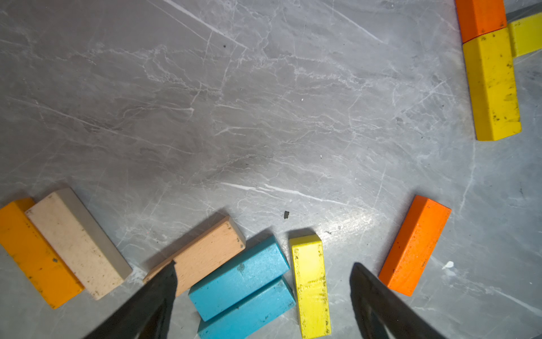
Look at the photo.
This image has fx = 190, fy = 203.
what is distance of the orange block near column 415, row 245 to the camera
I need it in centimetres. Round it. Don't use digits.
eighteen centimetres
Distance of the yellow block near column 310, row 284 from the lens? I need it in centimetres. Round it. Don't use digits.
eighteen centimetres
Checking: how far is the orange block near column 415, row 245 from the yellow block near column 310, row 284? I need it in centimetres. Round it. Don't use digits.
eleven centimetres
Could you estimate how far the tan block near column 205, row 252 is from the camera? I need it in centimetres. Round it. Don't use digits.
sixteen centimetres
Tell me the distance between the camera and the surface at column 283, row 47. I need it in centimetres. Round it. Don't use digits.
seventeen centimetres
From the camera, how far is the surface at column 54, row 160? I need it in centimetres. Round it. Don't use digits.
sixteen centimetres
What's the z-distance of the surface at column 121, row 106 from the camera? I need it in centimetres. Round it. Don't use digits.
sixteen centimetres
